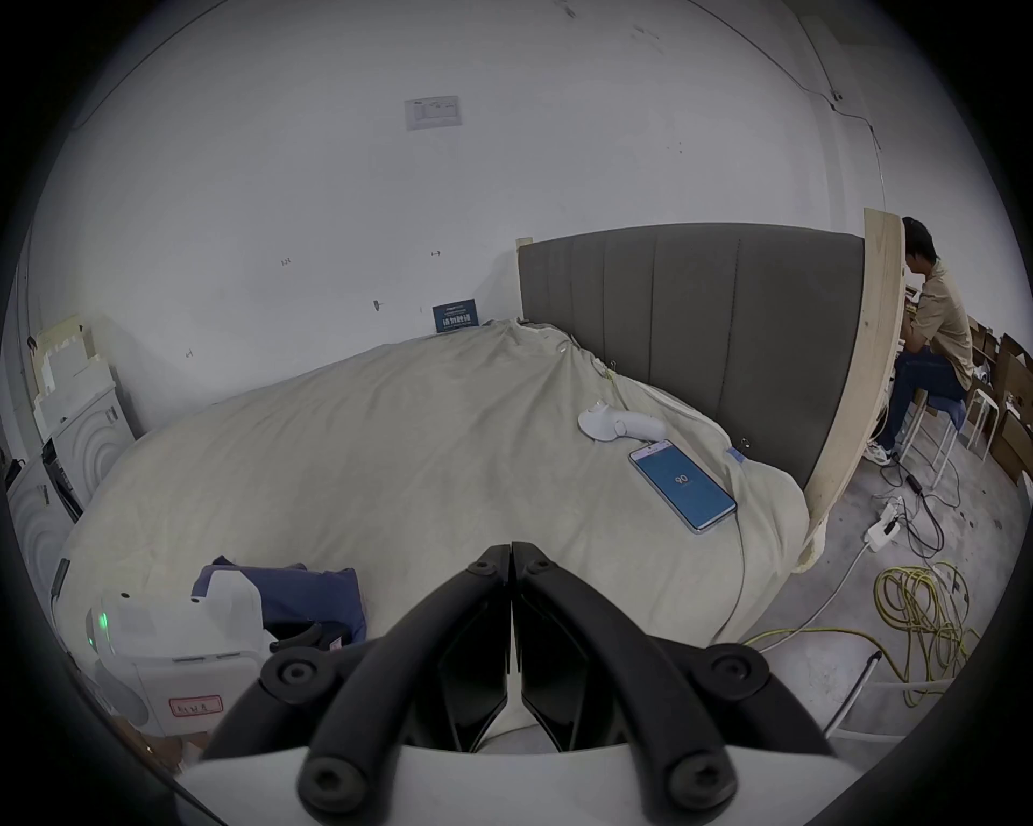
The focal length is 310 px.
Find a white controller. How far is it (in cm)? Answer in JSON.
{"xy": [600, 422], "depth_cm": 43.6}
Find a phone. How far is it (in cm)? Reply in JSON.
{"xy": [679, 480], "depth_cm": 34.2}
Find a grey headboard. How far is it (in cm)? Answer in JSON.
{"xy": [737, 319], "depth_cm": 30.8}
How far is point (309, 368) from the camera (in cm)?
109.0
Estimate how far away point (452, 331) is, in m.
1.151
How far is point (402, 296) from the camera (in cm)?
111.0
